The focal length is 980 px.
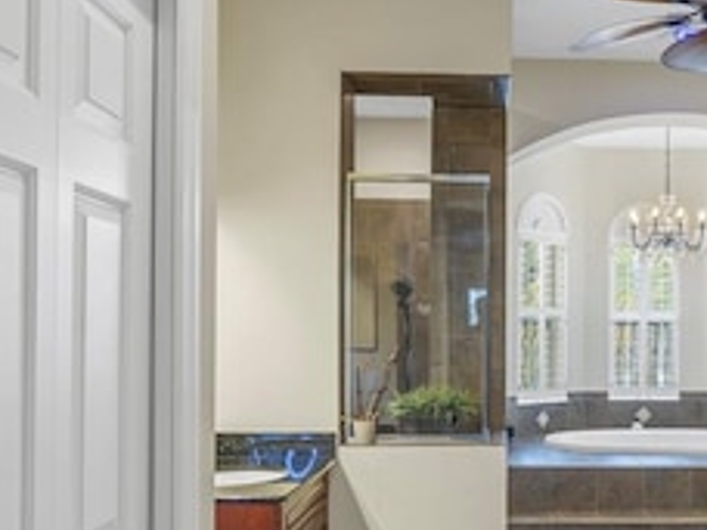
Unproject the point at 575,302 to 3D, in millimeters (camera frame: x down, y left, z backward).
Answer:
(340, -2040, -8772)

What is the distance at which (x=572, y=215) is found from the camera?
29.4 ft

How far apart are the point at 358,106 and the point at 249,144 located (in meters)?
0.51

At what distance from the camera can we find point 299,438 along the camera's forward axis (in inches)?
166

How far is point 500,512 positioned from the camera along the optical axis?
4.10 metres

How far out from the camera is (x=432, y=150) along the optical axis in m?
4.49

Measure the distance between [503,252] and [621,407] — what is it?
14.9 feet

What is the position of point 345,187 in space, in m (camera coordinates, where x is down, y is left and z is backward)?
(-0.32, 0.01, -4.36)

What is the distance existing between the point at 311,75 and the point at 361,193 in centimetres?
53

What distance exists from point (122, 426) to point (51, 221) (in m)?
0.46

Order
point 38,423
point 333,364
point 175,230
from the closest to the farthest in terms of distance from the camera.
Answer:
1. point 38,423
2. point 175,230
3. point 333,364

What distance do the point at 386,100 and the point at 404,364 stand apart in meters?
1.17

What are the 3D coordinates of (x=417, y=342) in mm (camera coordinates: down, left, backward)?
(357, -302, -4460)

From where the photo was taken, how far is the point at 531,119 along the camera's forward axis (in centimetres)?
623

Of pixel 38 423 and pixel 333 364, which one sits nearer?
pixel 38 423

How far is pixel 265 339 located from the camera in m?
4.28

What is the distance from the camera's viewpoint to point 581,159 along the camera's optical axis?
8960mm

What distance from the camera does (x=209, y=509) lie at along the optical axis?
219 centimetres

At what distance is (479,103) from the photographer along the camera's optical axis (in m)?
4.47

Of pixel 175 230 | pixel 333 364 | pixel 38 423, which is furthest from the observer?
pixel 333 364

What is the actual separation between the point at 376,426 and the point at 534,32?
2658mm

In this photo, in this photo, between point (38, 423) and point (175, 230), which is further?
point (175, 230)

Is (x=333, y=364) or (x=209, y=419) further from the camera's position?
(x=333, y=364)
